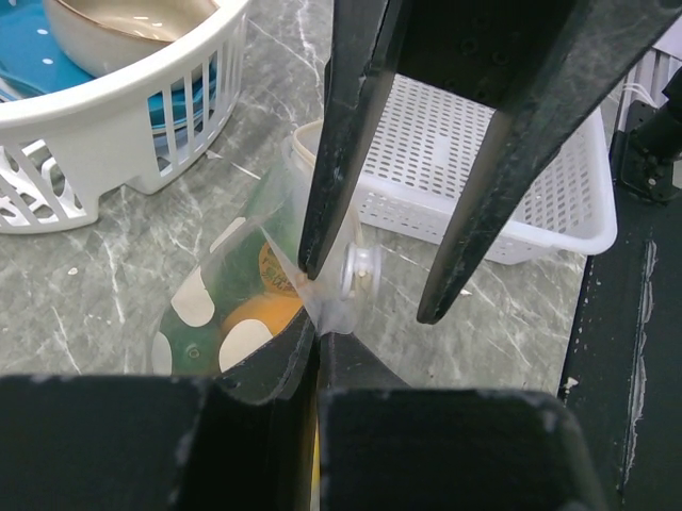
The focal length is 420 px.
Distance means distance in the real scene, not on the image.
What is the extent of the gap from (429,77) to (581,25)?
6.3 cm

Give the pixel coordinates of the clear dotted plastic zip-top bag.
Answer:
(209,320)

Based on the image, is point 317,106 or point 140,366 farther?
point 317,106

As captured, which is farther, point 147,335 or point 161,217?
point 161,217

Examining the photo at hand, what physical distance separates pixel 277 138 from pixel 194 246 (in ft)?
0.533

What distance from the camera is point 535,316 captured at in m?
0.420

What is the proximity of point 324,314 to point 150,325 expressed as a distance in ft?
0.903

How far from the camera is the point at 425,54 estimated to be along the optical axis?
12.9 centimetres

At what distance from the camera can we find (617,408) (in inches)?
15.14

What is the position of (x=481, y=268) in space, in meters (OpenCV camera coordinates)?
(0.148, 0.011, 0.435)

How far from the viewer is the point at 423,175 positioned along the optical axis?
478mm

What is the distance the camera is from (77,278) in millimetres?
353

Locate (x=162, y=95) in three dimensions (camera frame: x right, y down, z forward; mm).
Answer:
(-135, -124, 316)

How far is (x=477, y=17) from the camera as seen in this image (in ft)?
0.374

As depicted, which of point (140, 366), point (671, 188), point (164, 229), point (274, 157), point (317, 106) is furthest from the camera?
point (671, 188)

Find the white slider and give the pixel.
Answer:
[360, 270]

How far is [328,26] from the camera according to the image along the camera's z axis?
0.593 metres

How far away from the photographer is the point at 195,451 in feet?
0.111

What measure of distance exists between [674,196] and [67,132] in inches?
26.32
